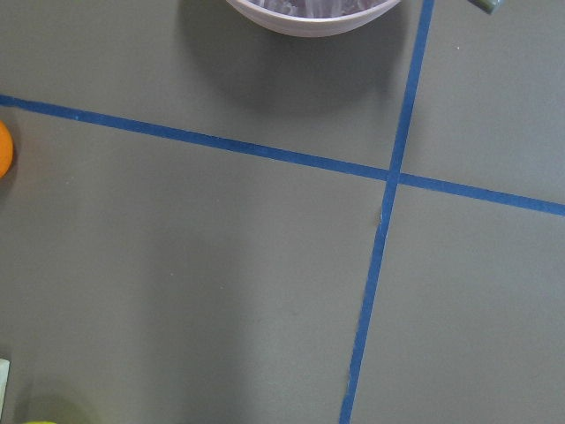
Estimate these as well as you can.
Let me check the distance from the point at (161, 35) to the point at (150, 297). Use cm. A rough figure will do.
23cm
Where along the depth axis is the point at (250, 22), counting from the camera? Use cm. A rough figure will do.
37cm
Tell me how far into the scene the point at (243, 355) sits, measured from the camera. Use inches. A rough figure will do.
15in
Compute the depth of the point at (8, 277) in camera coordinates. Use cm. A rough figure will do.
36cm
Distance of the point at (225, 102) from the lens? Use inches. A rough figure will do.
14in
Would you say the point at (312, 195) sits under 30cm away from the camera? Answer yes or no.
no
